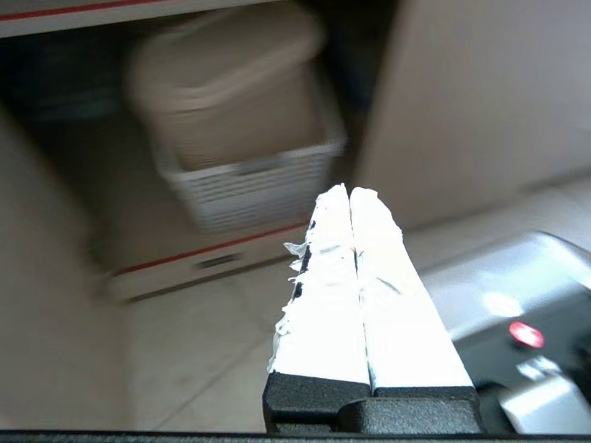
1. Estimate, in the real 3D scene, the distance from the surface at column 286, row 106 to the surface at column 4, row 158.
34.0 cm
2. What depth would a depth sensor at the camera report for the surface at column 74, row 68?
89.3 cm
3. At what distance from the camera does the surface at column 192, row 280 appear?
76.0 cm
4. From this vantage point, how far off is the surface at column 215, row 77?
48.9 cm
